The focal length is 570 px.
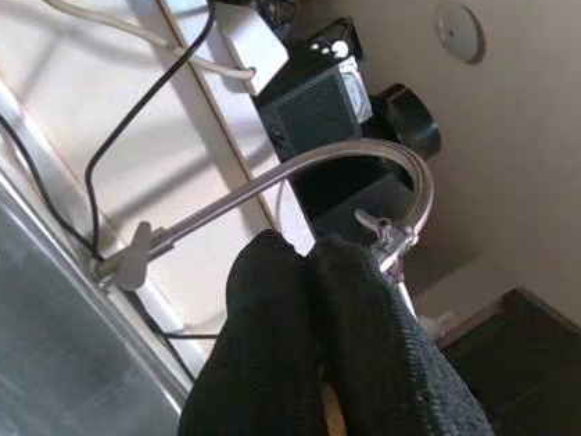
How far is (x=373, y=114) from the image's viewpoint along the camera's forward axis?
825 millimetres

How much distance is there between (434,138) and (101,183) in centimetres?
51.2

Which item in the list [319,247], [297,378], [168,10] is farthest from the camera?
[168,10]

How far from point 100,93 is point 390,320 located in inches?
20.62

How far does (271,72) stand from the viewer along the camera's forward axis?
0.550 meters

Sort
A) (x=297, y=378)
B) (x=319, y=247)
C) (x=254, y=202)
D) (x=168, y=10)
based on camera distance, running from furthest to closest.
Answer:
(x=254, y=202) > (x=168, y=10) > (x=319, y=247) > (x=297, y=378)

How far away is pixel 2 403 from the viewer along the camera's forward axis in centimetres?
52.5

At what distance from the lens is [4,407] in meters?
0.528

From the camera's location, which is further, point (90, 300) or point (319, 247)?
point (90, 300)

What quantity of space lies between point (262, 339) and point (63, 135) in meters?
0.534

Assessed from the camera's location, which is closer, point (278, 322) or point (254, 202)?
point (278, 322)

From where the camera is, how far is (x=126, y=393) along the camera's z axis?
58.9 centimetres

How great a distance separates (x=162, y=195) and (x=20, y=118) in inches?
6.75

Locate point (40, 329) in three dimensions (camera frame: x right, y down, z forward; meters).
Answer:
(-0.235, 0.106, 0.509)

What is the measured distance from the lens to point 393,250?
1.501 feet

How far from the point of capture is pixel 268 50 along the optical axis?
53.7 centimetres

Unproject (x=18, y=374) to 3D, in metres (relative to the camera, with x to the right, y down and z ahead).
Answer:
(-0.264, 0.152, 0.521)

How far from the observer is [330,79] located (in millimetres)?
704

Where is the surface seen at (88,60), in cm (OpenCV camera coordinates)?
(-19.1, -14.8, 51.5)

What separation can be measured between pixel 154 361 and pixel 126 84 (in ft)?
0.989

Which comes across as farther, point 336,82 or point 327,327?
point 336,82

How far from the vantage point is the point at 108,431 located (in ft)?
1.934

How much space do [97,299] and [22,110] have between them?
0.194 m
